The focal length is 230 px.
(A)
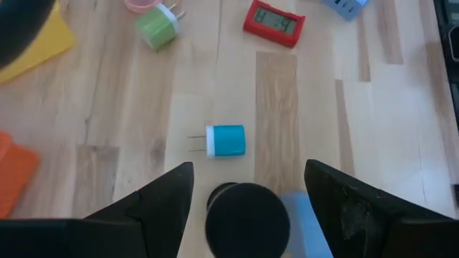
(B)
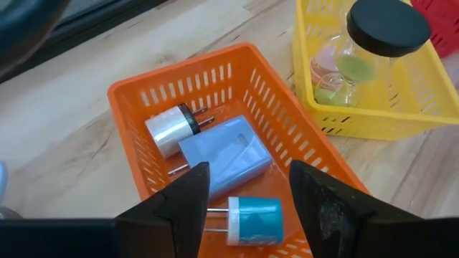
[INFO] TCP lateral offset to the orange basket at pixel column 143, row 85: 0.072 m left
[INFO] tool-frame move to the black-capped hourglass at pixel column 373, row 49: 0.072 m right, 0.054 m up and 0.045 m forward
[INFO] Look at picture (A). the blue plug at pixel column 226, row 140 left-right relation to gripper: Left
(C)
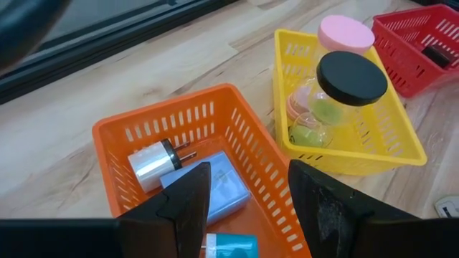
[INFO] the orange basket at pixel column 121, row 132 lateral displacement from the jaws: 0.093 m left
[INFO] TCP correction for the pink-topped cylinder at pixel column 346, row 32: 0.081 m right and 0.067 m up
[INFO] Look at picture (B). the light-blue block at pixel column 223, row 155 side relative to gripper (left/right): Left
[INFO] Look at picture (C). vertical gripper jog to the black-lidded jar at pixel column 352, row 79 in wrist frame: 0.036 m up
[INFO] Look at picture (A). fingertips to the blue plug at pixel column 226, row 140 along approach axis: 0.092 m
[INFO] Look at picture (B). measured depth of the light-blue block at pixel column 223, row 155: 0.164 m
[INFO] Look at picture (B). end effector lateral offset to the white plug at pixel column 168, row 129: 0.056 m left
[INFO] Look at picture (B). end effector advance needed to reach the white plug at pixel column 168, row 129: 0.065 m
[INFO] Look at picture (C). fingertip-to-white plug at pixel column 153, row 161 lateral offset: 0.069 m left
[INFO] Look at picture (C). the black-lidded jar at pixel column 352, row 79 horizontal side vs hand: Right
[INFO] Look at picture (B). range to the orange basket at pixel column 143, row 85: 0.164 m
